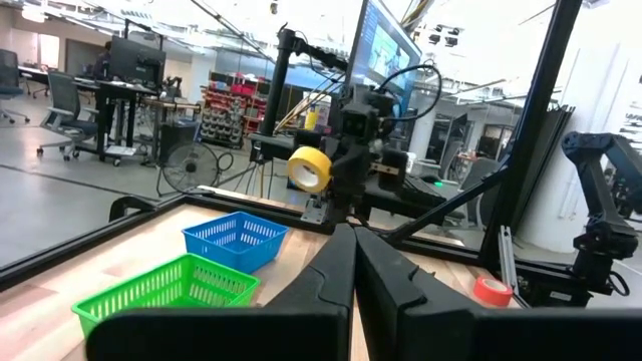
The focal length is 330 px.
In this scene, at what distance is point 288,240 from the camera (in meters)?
0.685

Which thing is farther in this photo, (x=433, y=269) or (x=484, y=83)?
(x=484, y=83)

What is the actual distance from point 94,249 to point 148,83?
342.2 cm

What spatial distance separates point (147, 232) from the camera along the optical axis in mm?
592

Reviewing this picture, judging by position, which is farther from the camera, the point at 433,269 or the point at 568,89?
the point at 568,89

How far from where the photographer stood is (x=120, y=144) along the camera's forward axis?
11.731ft

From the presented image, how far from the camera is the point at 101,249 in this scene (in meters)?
0.504

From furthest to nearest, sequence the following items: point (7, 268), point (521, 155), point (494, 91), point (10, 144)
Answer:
point (494, 91) → point (10, 144) → point (521, 155) → point (7, 268)

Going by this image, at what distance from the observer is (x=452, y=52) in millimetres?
4112

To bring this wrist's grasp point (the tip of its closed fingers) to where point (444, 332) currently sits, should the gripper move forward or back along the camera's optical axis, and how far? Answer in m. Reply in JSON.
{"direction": "back", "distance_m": 0.066}

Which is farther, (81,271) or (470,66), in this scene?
(470,66)

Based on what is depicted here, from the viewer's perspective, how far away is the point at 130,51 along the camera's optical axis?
3169mm

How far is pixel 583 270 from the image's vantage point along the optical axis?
777 millimetres

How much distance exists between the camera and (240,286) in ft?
1.311

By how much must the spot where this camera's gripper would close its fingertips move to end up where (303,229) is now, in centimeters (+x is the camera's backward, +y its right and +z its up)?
(-65.9, -5.8, -8.8)

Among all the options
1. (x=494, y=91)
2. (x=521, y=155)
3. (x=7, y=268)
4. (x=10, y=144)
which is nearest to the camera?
(x=7, y=268)

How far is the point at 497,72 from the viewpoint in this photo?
4.058 m

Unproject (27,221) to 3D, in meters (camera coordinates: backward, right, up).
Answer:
(-2.003, -1.848, -0.231)

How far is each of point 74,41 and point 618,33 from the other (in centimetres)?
611.2

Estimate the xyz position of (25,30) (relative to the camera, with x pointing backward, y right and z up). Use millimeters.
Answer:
(-4050, -3749, 1929)

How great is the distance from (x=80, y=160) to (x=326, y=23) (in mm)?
3222

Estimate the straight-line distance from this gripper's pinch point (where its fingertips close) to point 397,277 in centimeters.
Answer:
4.0

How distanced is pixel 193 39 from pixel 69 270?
15.213 feet

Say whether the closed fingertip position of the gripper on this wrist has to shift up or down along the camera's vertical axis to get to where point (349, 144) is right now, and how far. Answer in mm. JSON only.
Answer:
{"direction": "up", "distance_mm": 78}

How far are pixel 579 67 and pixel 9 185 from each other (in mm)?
5245

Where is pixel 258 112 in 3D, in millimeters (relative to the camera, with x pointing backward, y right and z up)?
(-4271, -863, 936)

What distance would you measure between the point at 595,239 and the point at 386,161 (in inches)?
24.15
